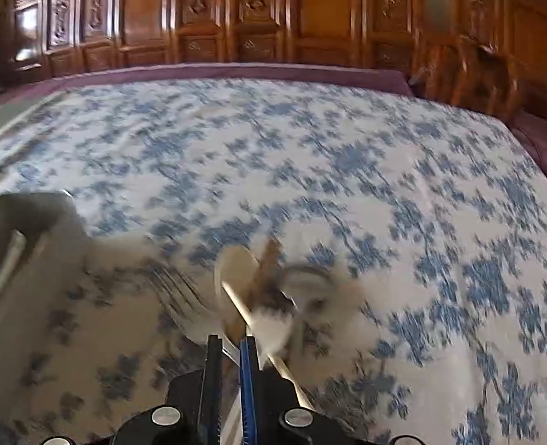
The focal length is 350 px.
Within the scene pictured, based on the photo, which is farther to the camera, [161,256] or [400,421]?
[161,256]

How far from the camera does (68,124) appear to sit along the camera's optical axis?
0.524 meters

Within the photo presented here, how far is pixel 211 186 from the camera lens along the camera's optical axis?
36.0cm

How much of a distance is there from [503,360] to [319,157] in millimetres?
292

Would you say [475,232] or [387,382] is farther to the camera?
[475,232]

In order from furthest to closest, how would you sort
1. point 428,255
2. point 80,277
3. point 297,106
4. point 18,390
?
point 297,106
point 428,255
point 80,277
point 18,390

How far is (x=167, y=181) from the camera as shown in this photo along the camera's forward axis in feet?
1.206

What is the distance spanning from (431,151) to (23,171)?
569 millimetres

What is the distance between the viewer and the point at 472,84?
2.040 ft

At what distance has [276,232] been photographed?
30.4 centimetres

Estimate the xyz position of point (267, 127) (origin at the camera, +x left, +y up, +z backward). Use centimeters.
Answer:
(0.6, 13.1, -47.3)

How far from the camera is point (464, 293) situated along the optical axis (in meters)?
0.253

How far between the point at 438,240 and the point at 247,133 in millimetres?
276

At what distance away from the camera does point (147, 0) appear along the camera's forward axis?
1.162 m

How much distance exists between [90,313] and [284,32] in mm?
1204

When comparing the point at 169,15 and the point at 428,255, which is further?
the point at 169,15

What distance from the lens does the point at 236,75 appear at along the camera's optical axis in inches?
41.97

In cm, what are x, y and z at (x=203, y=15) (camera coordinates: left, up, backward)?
(23.9, 80.1, -116.3)

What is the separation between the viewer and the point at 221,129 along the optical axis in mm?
468

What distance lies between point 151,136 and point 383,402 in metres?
0.424

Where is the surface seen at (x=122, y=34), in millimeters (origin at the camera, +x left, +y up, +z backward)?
(602, 814, -1236)

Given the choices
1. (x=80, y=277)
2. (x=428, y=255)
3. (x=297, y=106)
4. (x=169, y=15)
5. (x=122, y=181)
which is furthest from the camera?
(x=169, y=15)

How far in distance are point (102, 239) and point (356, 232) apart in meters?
0.230
